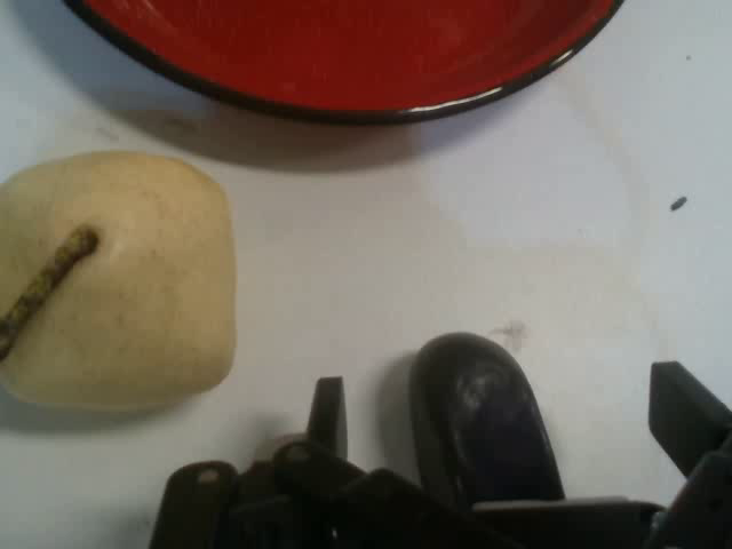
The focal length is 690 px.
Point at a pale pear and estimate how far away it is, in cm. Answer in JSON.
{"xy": [135, 331], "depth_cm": 15.6}
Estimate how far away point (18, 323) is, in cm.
14.9
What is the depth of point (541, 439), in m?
0.20
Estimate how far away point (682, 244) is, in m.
0.27
